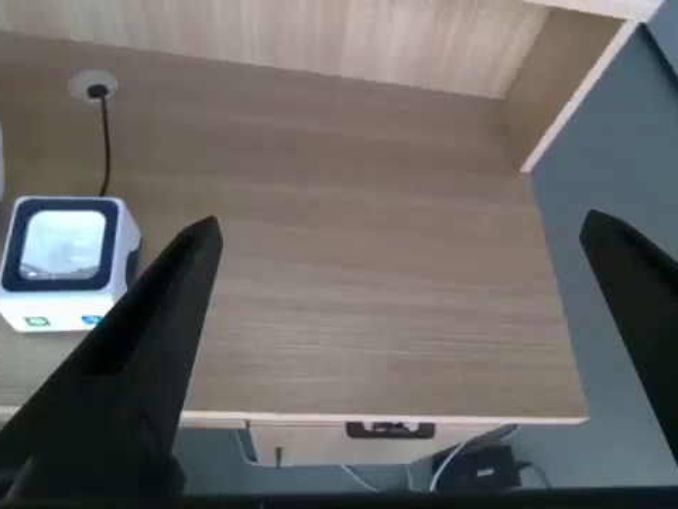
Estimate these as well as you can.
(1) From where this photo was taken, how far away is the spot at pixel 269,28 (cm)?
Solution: 60 centimeters.
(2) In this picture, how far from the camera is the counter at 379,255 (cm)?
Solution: Roughly 53 centimeters.
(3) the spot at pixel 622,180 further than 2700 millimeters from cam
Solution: No
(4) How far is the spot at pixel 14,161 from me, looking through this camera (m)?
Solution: About 0.53 meters from the camera.
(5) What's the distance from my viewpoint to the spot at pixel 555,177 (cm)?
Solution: It's about 169 centimeters away.
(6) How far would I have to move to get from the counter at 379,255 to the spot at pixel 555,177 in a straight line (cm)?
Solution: I'd say 143 centimeters.
